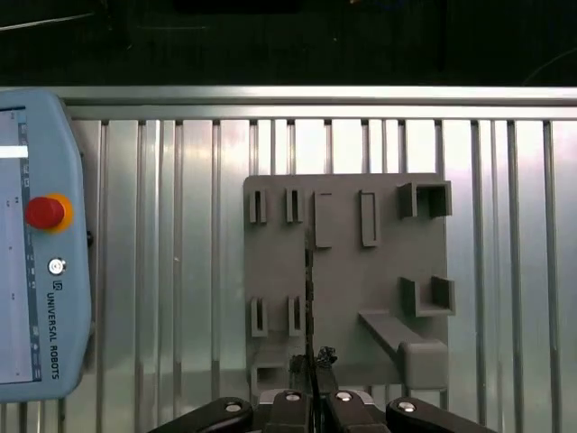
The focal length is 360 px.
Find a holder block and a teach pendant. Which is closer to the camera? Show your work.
Holder block: pixel (379, 271), depth: about 36.7 cm
Teach pendant: pixel (37, 244), depth: about 32.9 cm
Depths: 32.9 < 36.7
Closer to the camera: teach pendant
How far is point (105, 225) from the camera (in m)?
0.37
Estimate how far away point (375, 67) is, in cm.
120.3
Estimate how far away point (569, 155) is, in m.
0.38
